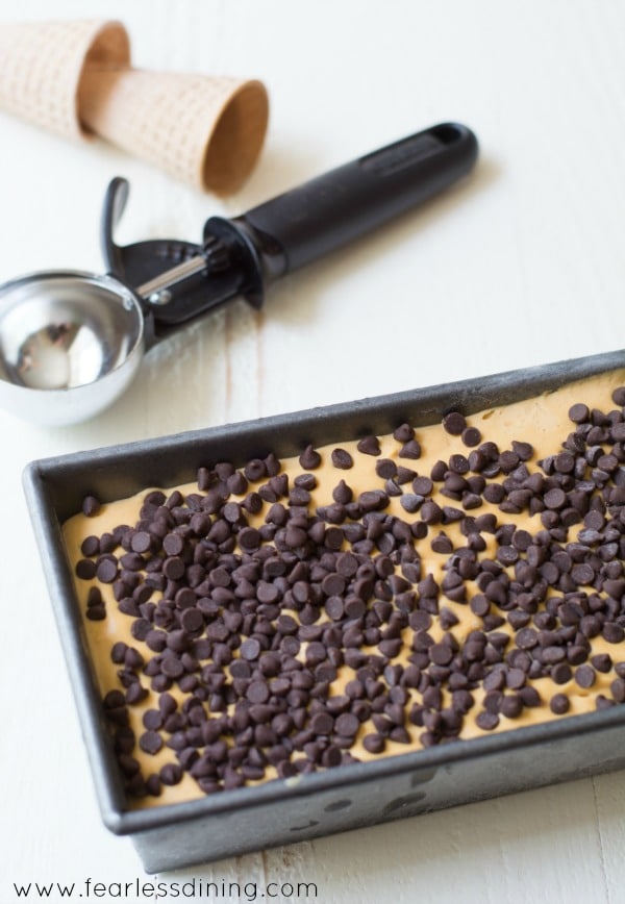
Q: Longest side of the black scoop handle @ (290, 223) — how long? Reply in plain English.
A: Judging from the image, the black scoop handle @ (290, 223) is about 0.143 m long.
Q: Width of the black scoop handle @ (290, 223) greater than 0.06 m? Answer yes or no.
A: no
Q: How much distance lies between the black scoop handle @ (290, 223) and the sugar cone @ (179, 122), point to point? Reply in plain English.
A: The direct distance between the black scoop handle @ (290, 223) and the sugar cone @ (179, 122) works out to 0.066 m.
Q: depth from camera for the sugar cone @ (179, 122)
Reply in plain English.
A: Measured from the camera, the sugar cone @ (179, 122) is 0.687 m away.
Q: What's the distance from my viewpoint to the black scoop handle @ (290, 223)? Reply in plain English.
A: Looking through the camera, the black scoop handle @ (290, 223) is about 0.664 m away.
